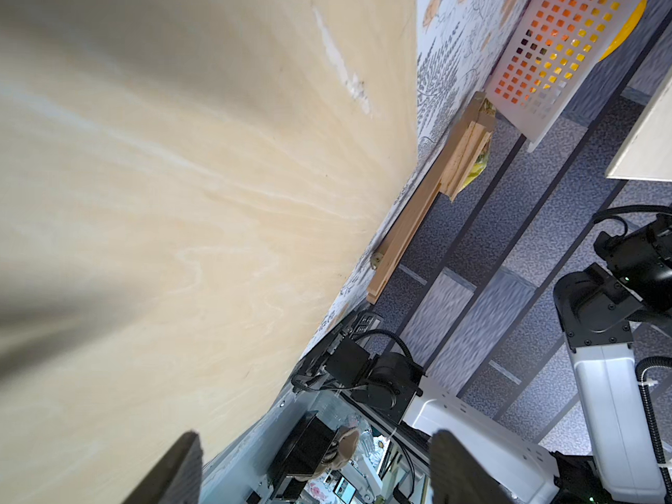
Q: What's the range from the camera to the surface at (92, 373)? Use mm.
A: Approximately 96 mm.
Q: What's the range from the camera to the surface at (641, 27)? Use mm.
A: Approximately 641 mm.
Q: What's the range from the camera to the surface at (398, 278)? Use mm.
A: Approximately 848 mm.
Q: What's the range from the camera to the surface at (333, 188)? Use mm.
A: Approximately 191 mm.
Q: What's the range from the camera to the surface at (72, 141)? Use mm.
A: Approximately 58 mm.
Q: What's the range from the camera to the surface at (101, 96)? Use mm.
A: Approximately 59 mm.
